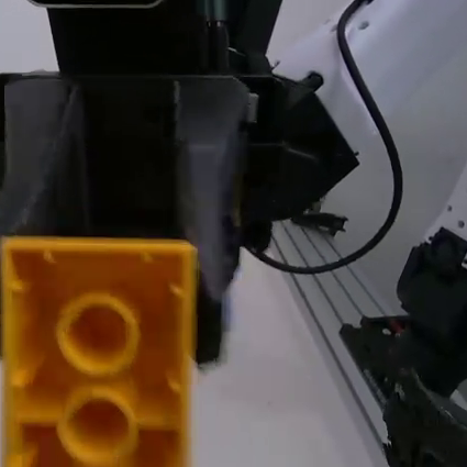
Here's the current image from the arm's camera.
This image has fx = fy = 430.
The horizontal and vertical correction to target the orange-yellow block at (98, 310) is one centimetre left and three centimetres up.
